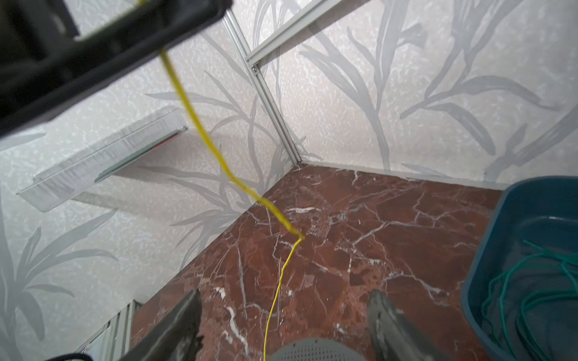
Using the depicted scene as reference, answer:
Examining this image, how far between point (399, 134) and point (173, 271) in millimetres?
785

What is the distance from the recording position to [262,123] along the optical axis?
788 millimetres

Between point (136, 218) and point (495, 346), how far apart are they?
0.766 metres

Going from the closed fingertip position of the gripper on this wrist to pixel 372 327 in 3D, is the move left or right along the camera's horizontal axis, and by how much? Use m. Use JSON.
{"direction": "right", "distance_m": 0.040}

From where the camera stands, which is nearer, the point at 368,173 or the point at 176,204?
the point at 368,173

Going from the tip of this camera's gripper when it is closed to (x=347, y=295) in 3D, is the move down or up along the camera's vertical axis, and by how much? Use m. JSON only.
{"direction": "down", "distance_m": 0.130}

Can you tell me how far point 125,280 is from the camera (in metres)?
0.623

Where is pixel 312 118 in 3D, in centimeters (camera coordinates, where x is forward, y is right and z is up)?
(67.2, 10.0, 19.6)

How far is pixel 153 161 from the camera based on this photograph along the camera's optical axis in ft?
2.027

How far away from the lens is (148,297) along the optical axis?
66.4 centimetres

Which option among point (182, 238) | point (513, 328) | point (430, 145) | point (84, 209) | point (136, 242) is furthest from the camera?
point (182, 238)

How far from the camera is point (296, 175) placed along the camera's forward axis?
753 millimetres

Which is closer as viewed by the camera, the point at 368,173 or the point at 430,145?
the point at 430,145

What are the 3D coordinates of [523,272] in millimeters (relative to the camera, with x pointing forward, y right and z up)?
(259, 309, -108)

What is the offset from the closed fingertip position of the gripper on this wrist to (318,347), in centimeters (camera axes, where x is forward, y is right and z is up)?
(15.2, 4.7, -13.8)

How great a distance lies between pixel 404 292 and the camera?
1.008ft

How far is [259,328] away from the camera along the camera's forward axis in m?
0.371

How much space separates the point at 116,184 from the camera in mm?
580

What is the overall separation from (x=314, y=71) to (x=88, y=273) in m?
0.824

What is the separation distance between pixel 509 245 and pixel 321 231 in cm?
30.1

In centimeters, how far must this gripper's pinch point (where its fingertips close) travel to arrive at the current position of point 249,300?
38.9

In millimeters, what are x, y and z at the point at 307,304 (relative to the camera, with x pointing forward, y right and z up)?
(364, 47, -206)

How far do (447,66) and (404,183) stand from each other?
227mm

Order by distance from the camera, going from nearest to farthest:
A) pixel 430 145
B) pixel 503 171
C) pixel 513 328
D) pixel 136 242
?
1. pixel 513 328
2. pixel 503 171
3. pixel 430 145
4. pixel 136 242

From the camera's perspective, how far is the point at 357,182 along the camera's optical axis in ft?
1.810

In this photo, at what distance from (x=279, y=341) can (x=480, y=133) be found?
490 millimetres

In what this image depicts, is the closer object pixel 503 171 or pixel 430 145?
pixel 503 171
